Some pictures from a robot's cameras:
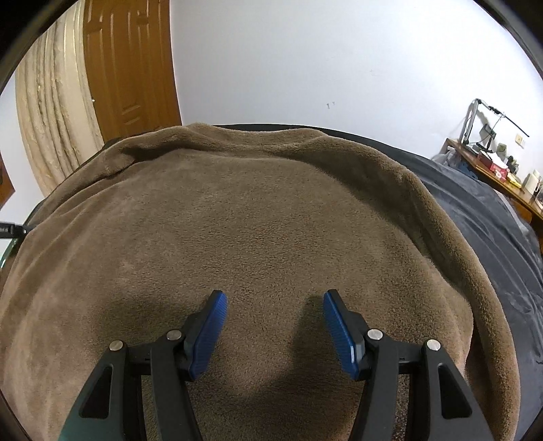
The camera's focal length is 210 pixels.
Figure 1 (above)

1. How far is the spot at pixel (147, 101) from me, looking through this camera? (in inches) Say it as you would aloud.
forty-four inches
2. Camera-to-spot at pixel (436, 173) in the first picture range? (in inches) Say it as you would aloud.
eleven inches
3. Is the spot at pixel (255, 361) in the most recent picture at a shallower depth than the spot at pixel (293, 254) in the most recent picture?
yes
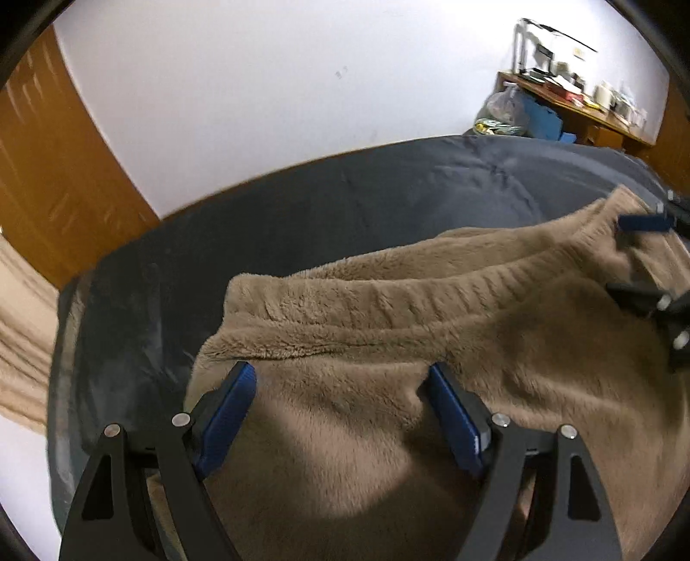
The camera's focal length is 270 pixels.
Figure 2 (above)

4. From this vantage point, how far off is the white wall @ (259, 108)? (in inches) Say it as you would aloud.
thirty-eight inches
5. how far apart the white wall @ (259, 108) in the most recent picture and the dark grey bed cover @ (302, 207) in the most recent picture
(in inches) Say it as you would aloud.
forty-five inches
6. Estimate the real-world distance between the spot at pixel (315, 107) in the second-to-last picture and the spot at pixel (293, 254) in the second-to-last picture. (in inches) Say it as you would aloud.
fifty-seven inches
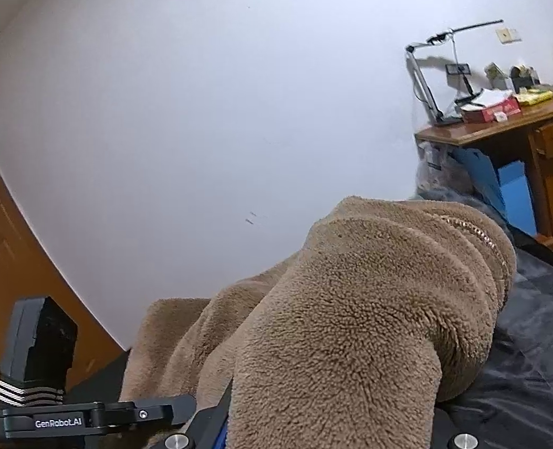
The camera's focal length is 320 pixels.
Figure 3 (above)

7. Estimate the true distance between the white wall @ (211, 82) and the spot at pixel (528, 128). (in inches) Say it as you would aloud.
fifty-three inches
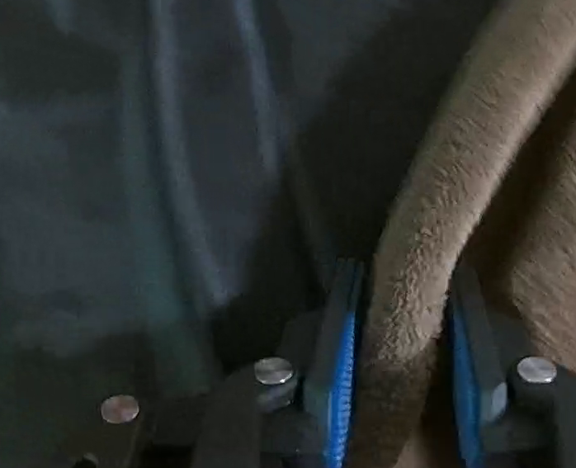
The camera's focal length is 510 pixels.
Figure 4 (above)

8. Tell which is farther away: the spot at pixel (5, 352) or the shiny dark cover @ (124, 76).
the shiny dark cover @ (124, 76)
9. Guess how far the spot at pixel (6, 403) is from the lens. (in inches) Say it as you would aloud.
five inches
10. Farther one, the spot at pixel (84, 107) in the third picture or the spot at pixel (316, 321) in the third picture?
the spot at pixel (84, 107) in the third picture
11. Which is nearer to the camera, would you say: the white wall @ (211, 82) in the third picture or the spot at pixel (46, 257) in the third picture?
the white wall @ (211, 82) in the third picture
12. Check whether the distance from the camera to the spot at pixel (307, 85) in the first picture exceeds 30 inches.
yes
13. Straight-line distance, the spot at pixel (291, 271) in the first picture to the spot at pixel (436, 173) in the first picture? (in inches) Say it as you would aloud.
thirteen inches
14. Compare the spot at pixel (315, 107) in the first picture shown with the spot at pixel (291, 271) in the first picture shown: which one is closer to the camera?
the spot at pixel (291, 271) in the first picture shown
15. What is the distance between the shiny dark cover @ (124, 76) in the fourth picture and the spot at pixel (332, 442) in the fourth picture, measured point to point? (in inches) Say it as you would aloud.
six inches
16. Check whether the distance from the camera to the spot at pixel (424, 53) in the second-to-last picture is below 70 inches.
yes
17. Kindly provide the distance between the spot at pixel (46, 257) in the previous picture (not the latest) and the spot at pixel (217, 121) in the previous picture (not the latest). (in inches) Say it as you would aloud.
fifty-three inches
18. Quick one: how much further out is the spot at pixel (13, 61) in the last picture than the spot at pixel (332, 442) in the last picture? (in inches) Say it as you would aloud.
three inches
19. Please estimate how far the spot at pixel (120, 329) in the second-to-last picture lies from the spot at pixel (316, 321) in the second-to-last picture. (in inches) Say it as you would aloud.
eighty-three inches
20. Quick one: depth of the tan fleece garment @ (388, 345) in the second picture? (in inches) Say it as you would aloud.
five inches
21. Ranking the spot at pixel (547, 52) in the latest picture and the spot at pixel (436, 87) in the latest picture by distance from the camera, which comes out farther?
the spot at pixel (436, 87) in the latest picture
